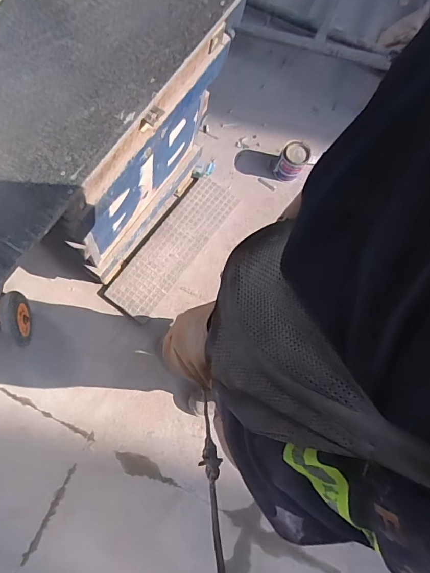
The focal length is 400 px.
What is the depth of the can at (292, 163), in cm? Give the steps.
Edges: (304, 142), (276, 180)
Physical size ≈ 16.7 cm
Size in pixels = √((304 - 276)² + (180 - 142)²) = 47 px
Depth = focal length · physical size / size in pixels = 400 · 16.7 / 47 = 142.1 cm
